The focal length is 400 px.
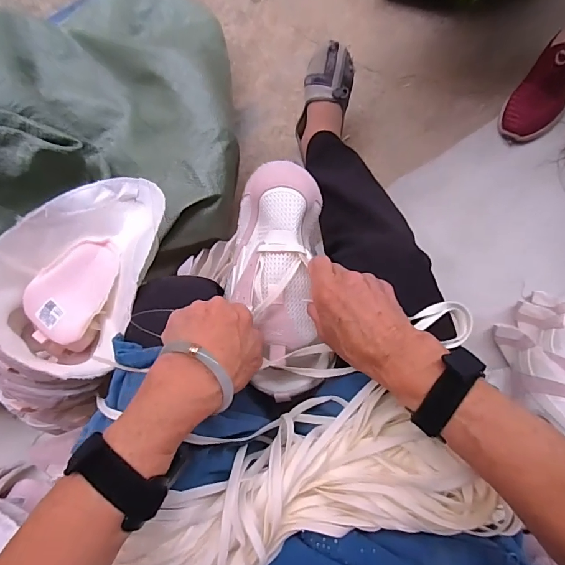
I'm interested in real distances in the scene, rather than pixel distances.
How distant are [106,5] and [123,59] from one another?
231 mm

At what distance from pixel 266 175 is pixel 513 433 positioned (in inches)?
12.03

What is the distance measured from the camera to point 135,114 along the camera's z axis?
0.695 meters

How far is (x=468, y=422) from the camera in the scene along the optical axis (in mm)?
265

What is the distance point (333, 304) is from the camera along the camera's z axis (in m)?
0.325

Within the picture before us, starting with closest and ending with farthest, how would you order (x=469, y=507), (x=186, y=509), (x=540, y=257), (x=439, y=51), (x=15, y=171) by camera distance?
(x=469, y=507) → (x=186, y=509) → (x=15, y=171) → (x=540, y=257) → (x=439, y=51)

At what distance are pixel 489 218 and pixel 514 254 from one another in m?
0.080

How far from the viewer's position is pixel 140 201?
445 millimetres

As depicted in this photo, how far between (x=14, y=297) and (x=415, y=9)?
88.7 cm

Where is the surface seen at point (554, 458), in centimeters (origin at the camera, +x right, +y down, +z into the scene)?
(16.7, 10.8, 24.4)

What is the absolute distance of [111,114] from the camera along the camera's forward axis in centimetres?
71.9

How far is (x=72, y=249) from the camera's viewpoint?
1.436 ft

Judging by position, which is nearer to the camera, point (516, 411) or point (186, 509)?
point (516, 411)

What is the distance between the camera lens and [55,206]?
1.361 ft

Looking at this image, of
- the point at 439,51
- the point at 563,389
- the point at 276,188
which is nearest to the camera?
the point at 276,188

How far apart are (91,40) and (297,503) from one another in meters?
0.841

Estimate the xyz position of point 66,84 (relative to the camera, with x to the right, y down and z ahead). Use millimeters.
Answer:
(-385, -353, 710)

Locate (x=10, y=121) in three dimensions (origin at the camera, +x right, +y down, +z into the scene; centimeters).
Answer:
(-40.4, -23.9, 59.1)

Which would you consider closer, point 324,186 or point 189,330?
point 189,330

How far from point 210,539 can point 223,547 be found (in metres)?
0.015

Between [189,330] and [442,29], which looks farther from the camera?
[442,29]

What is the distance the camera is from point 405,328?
312 mm

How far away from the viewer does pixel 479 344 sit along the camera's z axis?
0.693 metres
